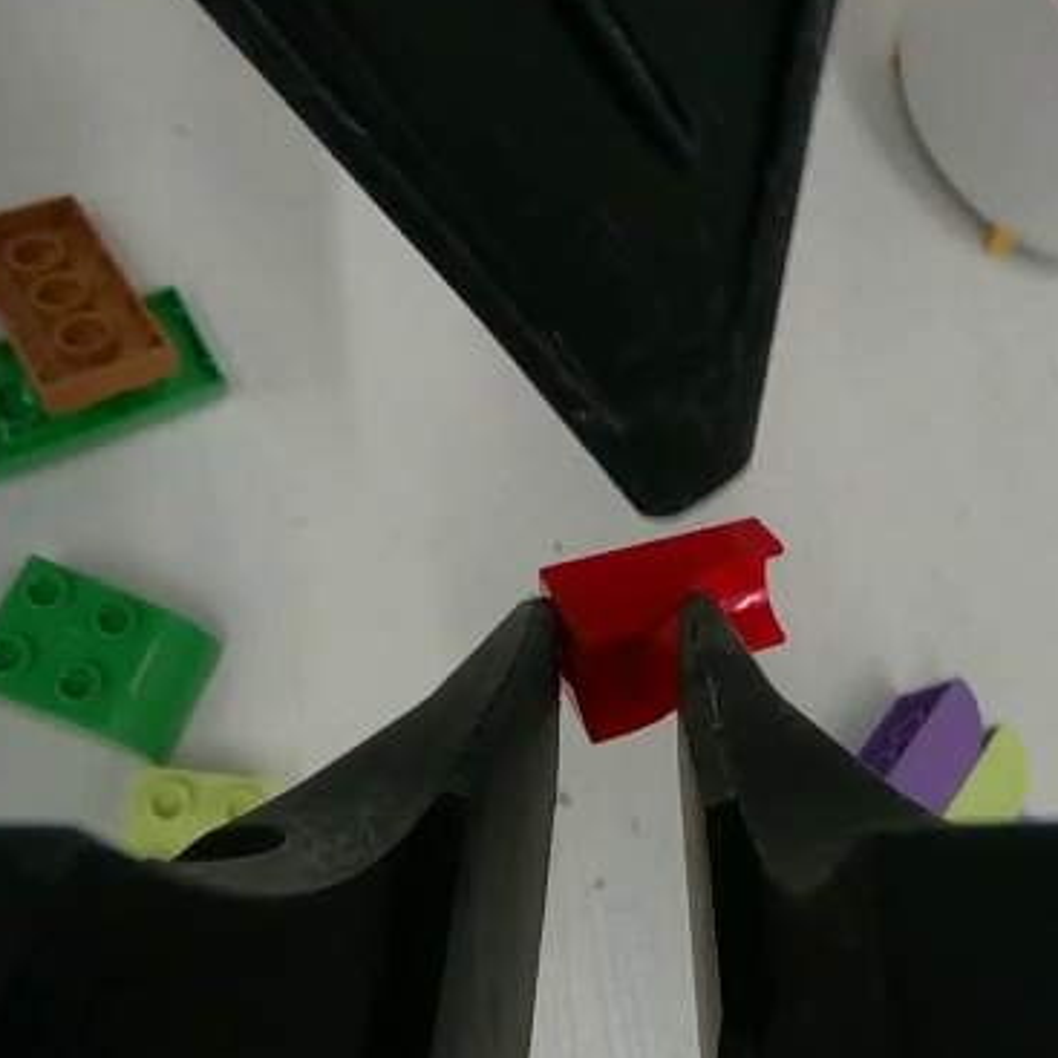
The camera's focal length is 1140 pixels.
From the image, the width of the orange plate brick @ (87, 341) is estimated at 3.1 centimetres.
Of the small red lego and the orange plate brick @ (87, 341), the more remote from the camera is the orange plate brick.
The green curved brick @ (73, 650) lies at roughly 25.6 centimetres from the camera.
